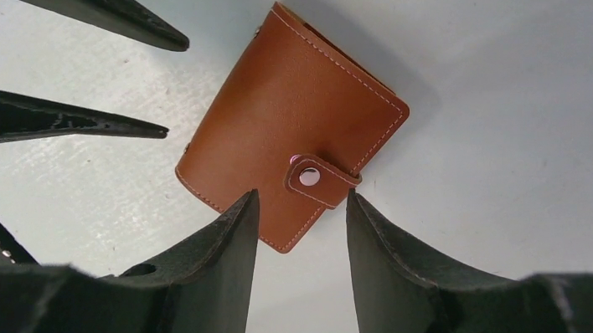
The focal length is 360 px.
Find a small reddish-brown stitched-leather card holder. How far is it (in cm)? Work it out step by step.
Pixel: (303, 117)
Edges: (222, 88), (356, 185)
Size in the image = √((356 - 222)² + (185 - 88)²) = 165 px
True size ≈ 8.0 cm
Depth = focal length · true size / size in the image = 360 · 8.0 / 165 = 17.5 cm
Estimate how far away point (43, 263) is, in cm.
26.3
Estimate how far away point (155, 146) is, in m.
0.209
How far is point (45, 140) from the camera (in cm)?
21.9
